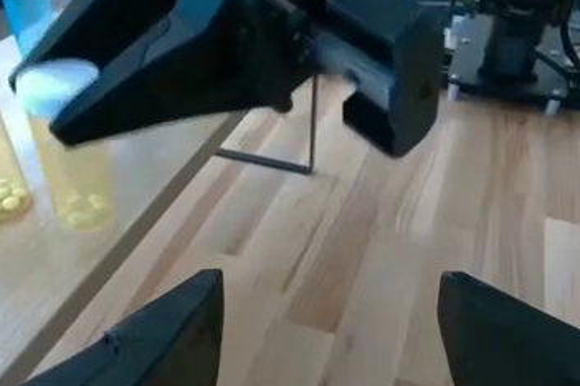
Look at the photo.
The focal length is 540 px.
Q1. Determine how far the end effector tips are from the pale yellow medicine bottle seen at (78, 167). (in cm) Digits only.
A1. 13.8

